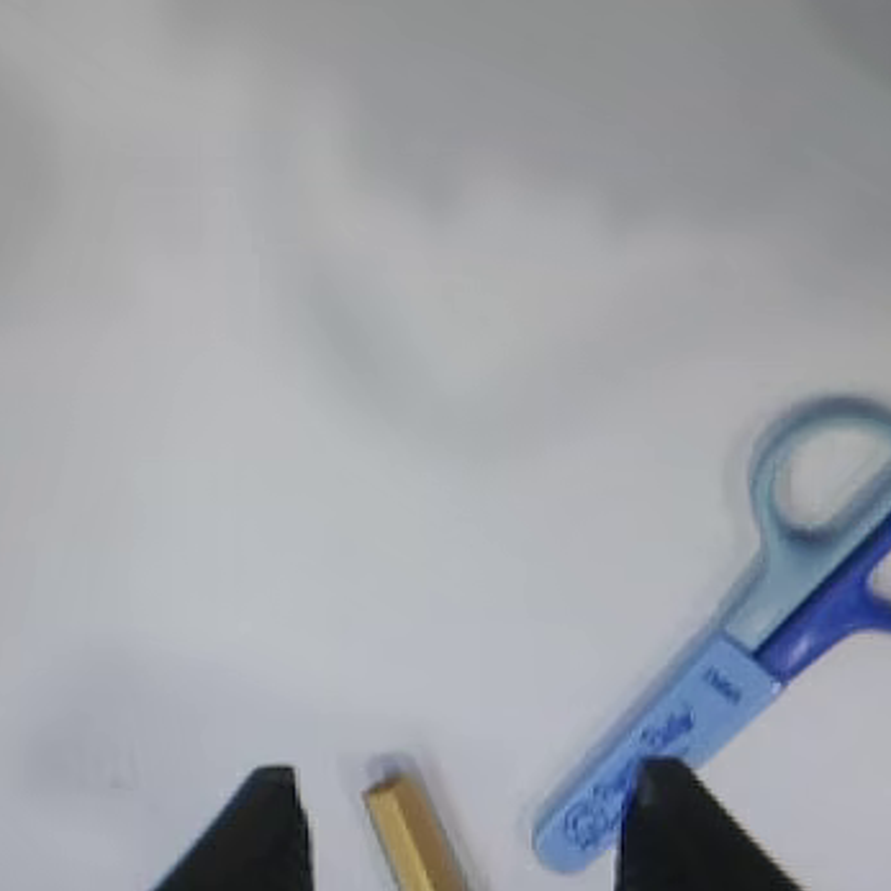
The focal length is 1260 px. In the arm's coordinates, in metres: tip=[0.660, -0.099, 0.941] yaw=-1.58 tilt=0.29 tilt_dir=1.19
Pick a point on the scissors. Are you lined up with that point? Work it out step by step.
Scissors: at (807, 596)
Going straight down, the gripper lands at: (638, 438)
Error right in the image ≈ 0.036 m
Error up in the image ≈ -0.029 m
Image right, in the arm's axes = (cos(yaw), sin(yaw)) = (cos(-1.58), sin(-1.58)) = (-0.009, -1.000)
Image up, in the arm's axes = (-sin(yaw), cos(yaw)) = (1.000, -0.009)
Move = error right · image right + error up · image up = 0.036 · (-0.009, -1.000) + (-0.029) · (1.000, -0.009) = (-0.029, -0.036) m
Goal = tip + move = (0.660, -0.099) + (-0.029, -0.036) = (0.631, -0.135) m
Distance to move = √((-0.029)² + (-0.036)²) = 0.046 m
Lined up (within 0.02 m)? 0.046 ≥ 0.02, so no
